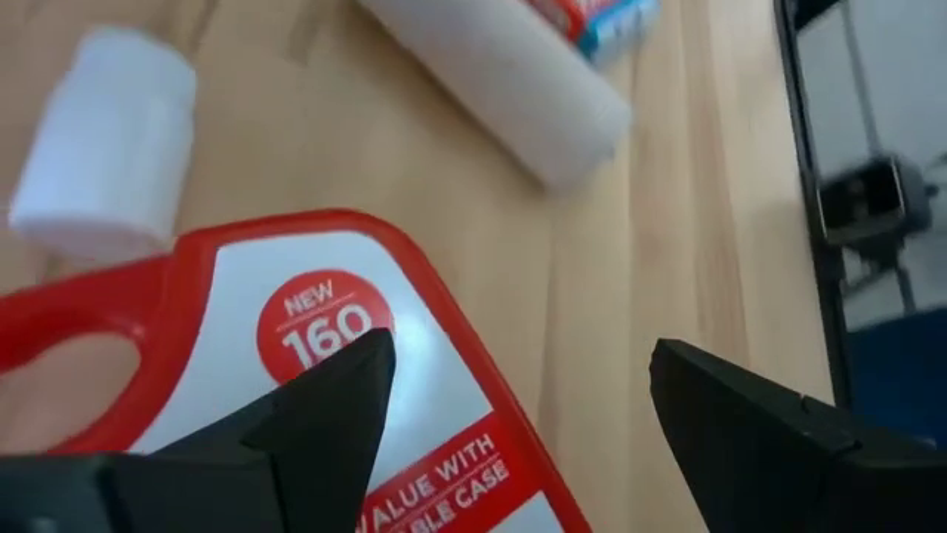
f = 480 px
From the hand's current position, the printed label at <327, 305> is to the left.
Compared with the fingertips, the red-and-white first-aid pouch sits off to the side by 6.2 cm left.
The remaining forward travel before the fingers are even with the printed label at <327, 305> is 0.5 cm.
